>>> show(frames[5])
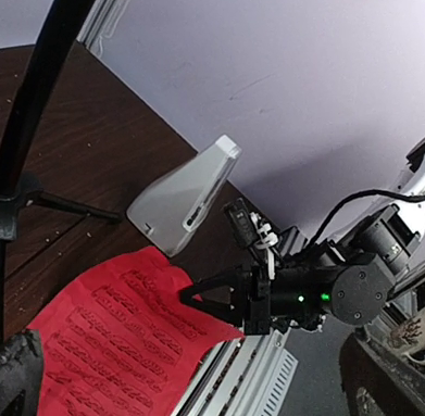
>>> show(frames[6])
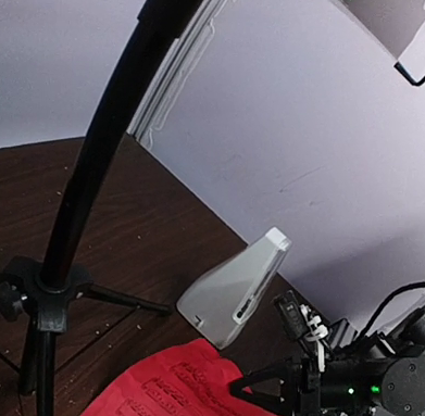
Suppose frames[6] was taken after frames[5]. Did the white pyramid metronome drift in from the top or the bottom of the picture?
the top
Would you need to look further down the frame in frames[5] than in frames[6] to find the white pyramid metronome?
no
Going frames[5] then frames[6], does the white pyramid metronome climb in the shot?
no
